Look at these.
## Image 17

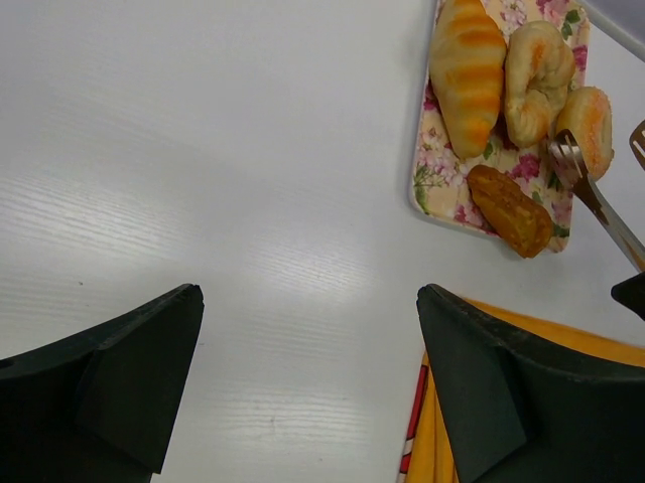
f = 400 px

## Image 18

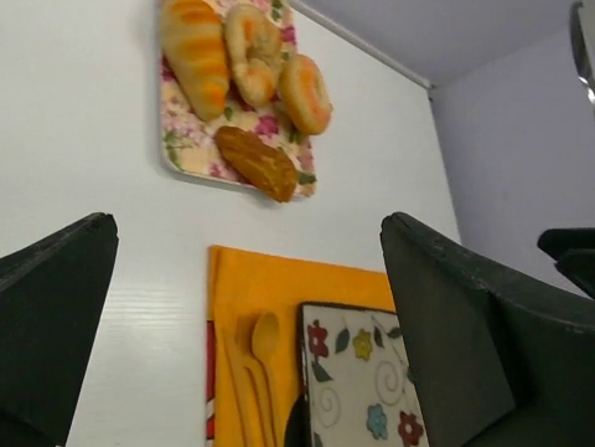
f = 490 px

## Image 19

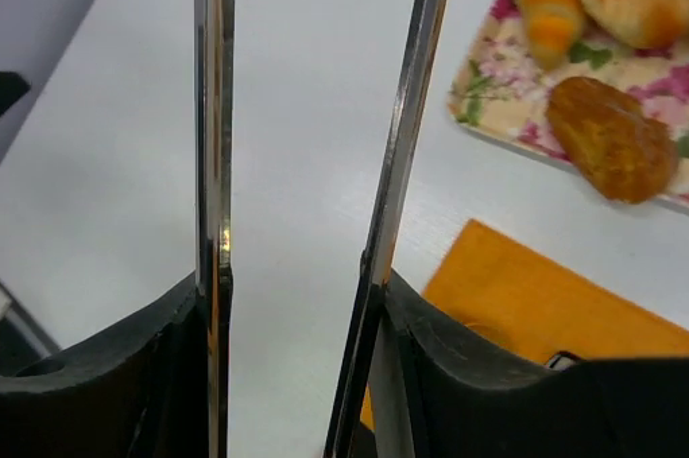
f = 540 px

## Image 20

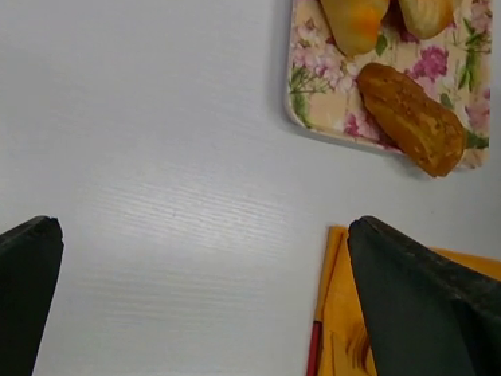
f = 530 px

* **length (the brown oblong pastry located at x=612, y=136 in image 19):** 10.1 cm
